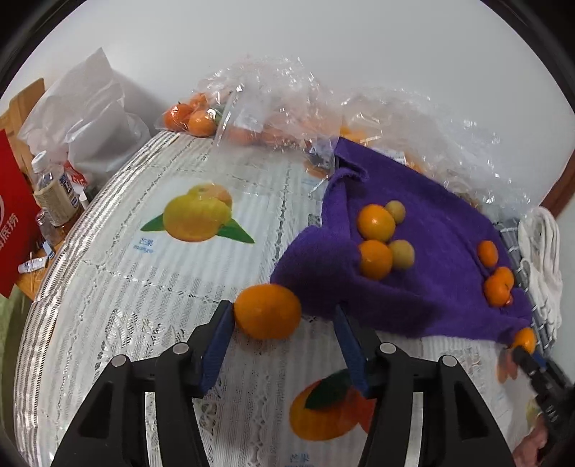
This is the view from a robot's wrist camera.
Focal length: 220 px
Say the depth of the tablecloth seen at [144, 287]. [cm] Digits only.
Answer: 12.0
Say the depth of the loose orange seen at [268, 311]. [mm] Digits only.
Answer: 109
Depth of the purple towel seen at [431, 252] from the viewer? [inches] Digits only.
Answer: 8.1
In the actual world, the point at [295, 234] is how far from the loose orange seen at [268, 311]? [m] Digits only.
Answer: 0.082
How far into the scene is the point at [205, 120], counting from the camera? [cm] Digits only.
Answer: 22.2
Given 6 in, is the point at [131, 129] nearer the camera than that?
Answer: nope
